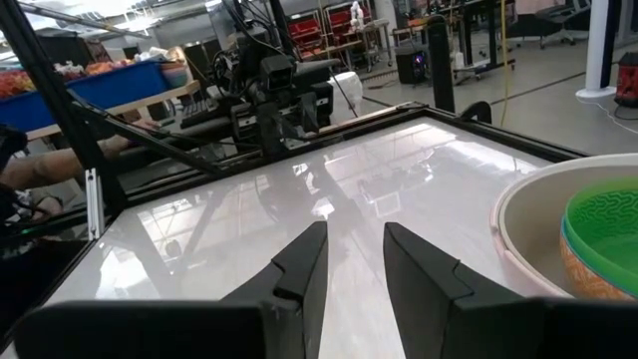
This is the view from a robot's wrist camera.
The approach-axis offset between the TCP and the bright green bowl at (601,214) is 12.2 centimetres.
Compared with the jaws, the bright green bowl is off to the right.
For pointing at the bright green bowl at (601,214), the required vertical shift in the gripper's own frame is down.
